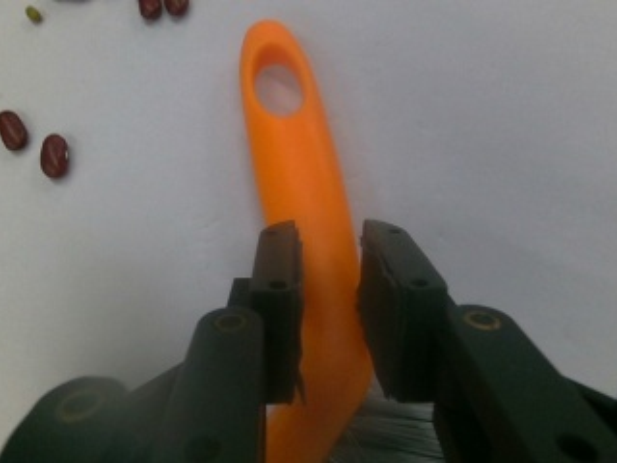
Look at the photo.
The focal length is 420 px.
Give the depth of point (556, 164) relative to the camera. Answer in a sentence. The camera sees point (556, 164) at a depth of 13.5 centimeters.
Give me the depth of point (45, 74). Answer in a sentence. The camera depth at point (45, 74) is 14.0 centimeters.
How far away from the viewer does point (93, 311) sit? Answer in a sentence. From where the picture was taken, point (93, 311) is about 12.3 centimeters away.
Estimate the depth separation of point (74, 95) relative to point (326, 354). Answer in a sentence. The depth of point (74, 95) minus the depth of point (326, 354) comes out to 5.0 centimeters.
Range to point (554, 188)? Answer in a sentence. The range from the camera to point (554, 188) is 13.3 centimeters.
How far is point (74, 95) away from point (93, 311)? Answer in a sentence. The segment joining point (74, 95) and point (93, 311) has a length of 7.3 centimeters.
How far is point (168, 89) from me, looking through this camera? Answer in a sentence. Measured from the camera, point (168, 89) is 13.9 centimeters away.
